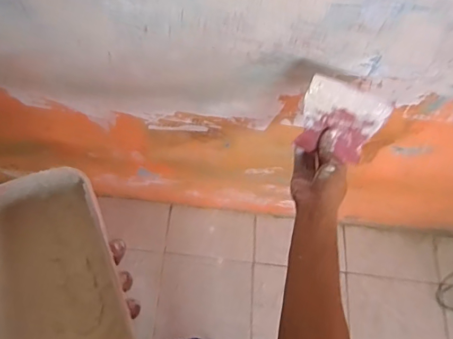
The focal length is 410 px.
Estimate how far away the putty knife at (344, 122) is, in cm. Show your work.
Opposite edges: (304, 93), (384, 125)
Physical span across the view ~ 11.8 cm
Span in the image = sqrt((384 - 304)**2 + (125 - 93)**2) = 86 px
Distance = focal length * physical span / span in the image = 410 * 11.8 / 86 = 56.3 cm
